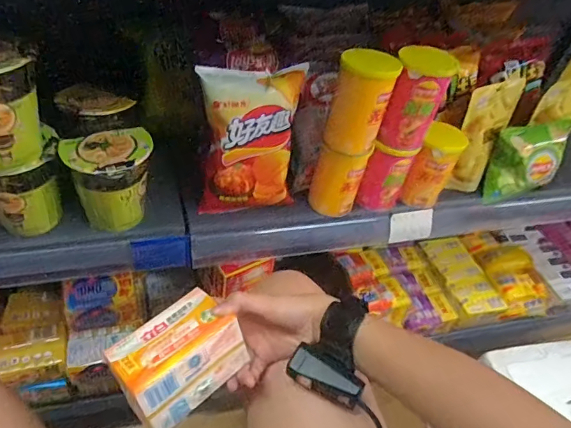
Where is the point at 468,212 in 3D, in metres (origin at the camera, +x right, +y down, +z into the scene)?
(0.456, -0.004, 1.158)

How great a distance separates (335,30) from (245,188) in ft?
1.098

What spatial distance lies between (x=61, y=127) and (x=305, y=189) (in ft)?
1.165

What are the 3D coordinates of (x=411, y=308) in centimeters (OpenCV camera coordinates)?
(23.4, 17.9, 85.8)

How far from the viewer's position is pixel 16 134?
0.405m

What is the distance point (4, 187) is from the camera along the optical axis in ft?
1.492

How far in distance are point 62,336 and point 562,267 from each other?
1.092 meters

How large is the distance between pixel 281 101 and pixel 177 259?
0.253 metres

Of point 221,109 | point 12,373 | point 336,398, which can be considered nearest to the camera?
point 336,398

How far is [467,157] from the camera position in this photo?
0.703m

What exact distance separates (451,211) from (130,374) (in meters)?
0.992

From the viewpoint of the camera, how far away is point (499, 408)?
352 millimetres

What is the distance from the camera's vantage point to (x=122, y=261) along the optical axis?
1.867 ft

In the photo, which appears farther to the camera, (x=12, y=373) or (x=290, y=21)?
(x=290, y=21)

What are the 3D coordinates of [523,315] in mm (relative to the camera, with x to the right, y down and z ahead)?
(500, 216, 995)

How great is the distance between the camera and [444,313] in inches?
36.11

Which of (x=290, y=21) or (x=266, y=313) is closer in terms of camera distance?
(x=266, y=313)

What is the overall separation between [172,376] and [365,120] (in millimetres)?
364

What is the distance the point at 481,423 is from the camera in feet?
1.145

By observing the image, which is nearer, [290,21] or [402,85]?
[402,85]

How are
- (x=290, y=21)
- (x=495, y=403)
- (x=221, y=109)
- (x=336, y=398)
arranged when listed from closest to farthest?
(x=495, y=403) < (x=336, y=398) < (x=221, y=109) < (x=290, y=21)

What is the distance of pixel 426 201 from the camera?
2.263 ft

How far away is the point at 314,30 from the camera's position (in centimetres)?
71.9
